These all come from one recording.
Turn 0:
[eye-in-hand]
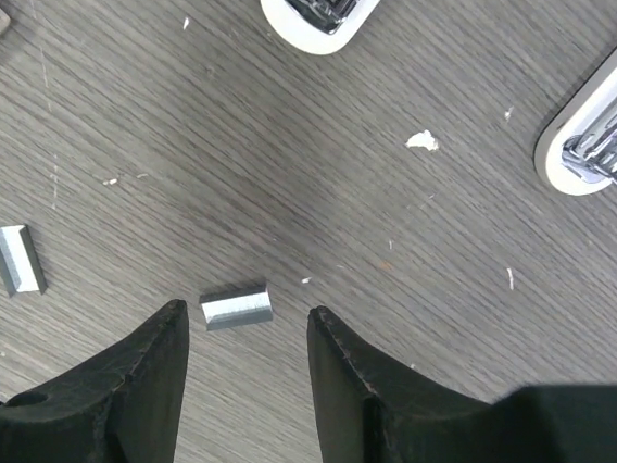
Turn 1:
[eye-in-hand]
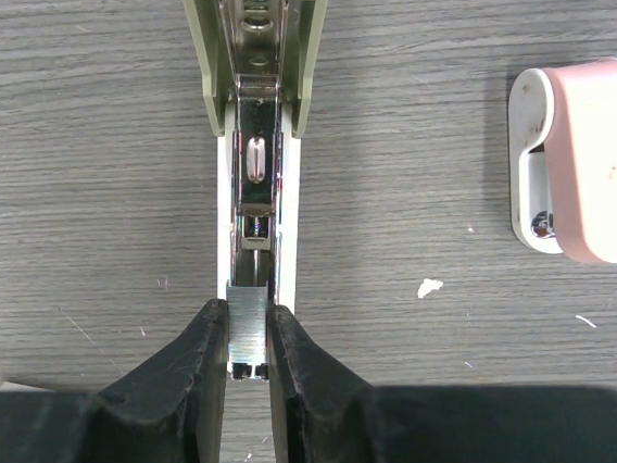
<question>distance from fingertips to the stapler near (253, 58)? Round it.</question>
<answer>The stapler near (253, 58) lies roughly 0.08 m from the fingertips.</answer>
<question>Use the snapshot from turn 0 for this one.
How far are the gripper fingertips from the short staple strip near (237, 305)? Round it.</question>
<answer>Distance from the fingertips to the short staple strip near (237, 305): 0.03 m.</answer>
